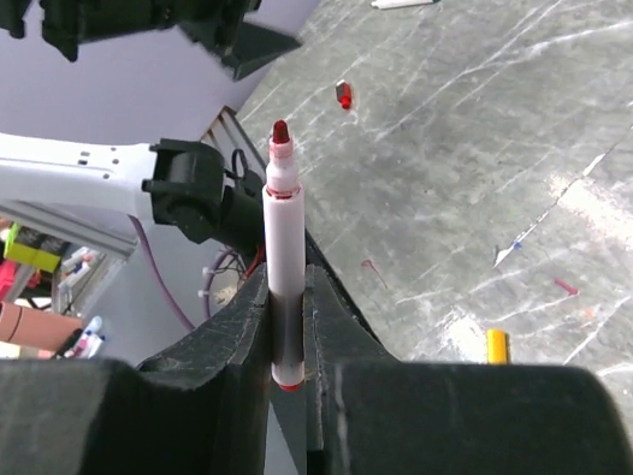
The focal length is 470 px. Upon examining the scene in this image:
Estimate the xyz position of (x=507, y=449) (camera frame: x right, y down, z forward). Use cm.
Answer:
(1.2, 1.4, 3.1)

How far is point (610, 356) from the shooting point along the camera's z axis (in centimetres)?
27.8

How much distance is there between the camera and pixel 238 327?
0.308 ft

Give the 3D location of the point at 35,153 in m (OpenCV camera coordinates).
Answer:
(-0.264, -0.079, 0.431)

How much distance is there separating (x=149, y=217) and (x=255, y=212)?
0.117 meters

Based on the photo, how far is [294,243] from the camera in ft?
0.369

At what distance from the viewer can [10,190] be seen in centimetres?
43.3

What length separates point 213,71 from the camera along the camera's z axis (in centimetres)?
72.5

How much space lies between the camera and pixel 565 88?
35.9cm

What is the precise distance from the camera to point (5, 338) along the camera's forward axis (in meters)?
0.757

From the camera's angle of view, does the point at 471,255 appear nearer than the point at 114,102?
Yes

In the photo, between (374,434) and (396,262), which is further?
(396,262)

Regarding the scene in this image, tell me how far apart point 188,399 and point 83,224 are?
2.657ft

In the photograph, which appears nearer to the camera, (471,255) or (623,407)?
(623,407)

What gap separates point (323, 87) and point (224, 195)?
0.200 m

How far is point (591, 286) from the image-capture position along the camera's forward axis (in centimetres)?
29.8

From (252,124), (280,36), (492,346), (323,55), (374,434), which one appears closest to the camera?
(374,434)

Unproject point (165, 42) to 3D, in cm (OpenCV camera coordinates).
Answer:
(-22.0, -28.4, 67.0)

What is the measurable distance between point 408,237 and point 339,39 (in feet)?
1.084

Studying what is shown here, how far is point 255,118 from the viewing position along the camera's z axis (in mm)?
691

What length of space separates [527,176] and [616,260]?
0.090 meters

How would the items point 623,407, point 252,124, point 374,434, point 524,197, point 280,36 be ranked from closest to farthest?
point 374,434
point 623,407
point 524,197
point 280,36
point 252,124

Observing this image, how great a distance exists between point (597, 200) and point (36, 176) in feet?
1.506
